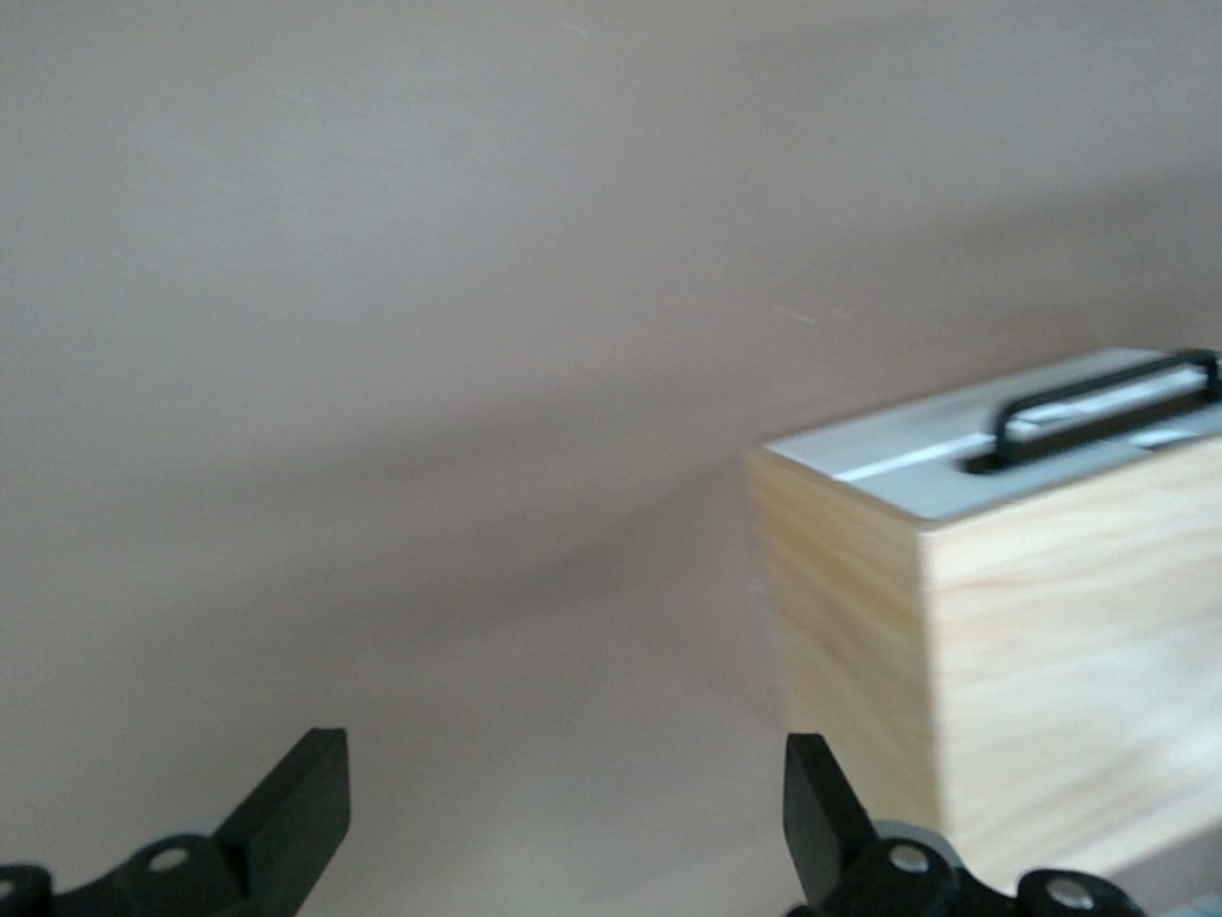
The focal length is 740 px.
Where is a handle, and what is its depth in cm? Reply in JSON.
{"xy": [1007, 453], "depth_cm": 42.5}
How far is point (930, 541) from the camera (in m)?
0.370
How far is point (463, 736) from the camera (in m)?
0.531
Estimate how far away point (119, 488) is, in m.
0.432
